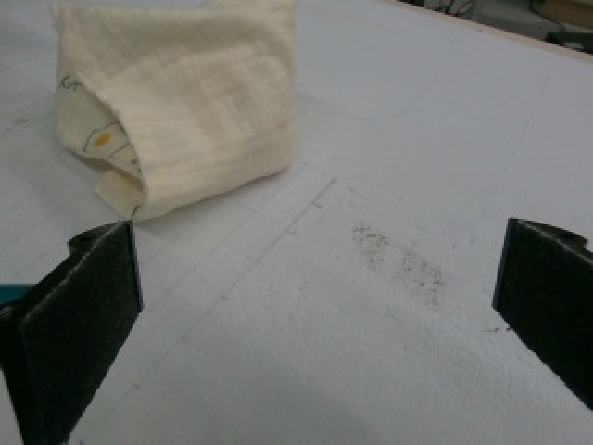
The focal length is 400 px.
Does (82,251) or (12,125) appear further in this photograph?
(12,125)

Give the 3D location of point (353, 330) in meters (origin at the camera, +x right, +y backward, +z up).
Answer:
(0.023, -0.168, -0.045)

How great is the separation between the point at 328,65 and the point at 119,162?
0.627 feet

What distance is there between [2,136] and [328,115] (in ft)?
0.672

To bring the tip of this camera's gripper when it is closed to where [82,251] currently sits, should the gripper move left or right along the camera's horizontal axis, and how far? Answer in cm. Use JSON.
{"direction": "left", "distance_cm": 4.3}

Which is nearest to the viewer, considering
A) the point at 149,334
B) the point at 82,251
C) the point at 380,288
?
the point at 82,251

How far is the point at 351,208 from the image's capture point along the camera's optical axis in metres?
0.215

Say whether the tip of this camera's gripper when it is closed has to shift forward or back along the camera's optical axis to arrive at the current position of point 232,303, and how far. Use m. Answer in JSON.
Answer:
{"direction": "forward", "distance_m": 0.059}

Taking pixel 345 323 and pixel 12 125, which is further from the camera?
pixel 12 125

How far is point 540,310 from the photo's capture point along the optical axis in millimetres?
85

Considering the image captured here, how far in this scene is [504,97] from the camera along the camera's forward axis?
0.304 m

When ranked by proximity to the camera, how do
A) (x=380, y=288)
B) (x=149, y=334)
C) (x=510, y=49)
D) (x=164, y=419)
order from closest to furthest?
(x=164, y=419), (x=149, y=334), (x=380, y=288), (x=510, y=49)

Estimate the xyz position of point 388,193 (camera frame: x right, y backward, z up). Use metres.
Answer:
(0.050, -0.225, 0.016)

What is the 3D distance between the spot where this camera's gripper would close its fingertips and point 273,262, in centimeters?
7.7

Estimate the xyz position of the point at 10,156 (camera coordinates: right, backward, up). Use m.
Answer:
(-0.165, -0.221, 0.038)

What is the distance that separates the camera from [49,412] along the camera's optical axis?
6.0cm

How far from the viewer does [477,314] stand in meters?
0.179

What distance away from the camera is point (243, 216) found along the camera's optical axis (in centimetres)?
20.6

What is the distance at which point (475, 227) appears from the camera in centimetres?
21.4

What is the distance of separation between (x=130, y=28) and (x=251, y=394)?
0.581ft

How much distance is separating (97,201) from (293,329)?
4.83 inches

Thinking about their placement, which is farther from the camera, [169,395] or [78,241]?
[169,395]

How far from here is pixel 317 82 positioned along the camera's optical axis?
29.9cm

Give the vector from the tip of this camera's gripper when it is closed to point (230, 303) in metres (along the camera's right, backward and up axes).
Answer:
(-0.031, -0.059, -0.026)

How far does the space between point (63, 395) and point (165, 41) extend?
17.9cm

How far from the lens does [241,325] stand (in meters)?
0.165

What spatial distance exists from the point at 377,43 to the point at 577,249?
315 millimetres
